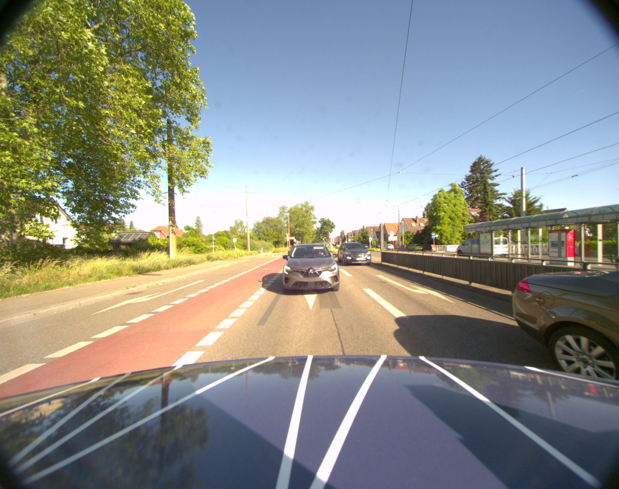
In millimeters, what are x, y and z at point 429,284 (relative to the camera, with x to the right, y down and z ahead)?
(4520, 1433, 8305)

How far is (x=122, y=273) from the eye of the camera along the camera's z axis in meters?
10.4

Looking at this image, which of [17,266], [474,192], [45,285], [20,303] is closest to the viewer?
[20,303]

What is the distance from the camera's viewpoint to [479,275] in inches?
253

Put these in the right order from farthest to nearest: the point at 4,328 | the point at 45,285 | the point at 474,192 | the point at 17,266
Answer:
the point at 474,192
the point at 17,266
the point at 45,285
the point at 4,328

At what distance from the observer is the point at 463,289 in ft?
22.8

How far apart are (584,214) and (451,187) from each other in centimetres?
3633

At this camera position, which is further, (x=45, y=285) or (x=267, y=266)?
(x=267, y=266)

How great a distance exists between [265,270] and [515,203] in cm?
5621

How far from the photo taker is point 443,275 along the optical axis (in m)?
8.11

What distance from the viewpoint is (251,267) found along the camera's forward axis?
16786 mm

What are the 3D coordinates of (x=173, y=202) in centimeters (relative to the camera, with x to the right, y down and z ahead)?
(-1052, -342, 1668)

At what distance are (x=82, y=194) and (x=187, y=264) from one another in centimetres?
680

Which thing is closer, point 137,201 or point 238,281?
point 238,281

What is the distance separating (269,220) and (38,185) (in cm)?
5771

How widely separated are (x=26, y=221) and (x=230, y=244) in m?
27.1

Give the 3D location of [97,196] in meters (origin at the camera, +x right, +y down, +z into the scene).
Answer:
(-14.05, -3.33, 14.34)

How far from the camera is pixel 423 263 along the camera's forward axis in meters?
9.68

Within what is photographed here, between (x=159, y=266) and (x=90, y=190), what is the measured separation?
20.7 feet

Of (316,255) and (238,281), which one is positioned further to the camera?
(238,281)

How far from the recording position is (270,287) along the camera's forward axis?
340 inches

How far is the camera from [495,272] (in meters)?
5.88

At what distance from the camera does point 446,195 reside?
1593 inches
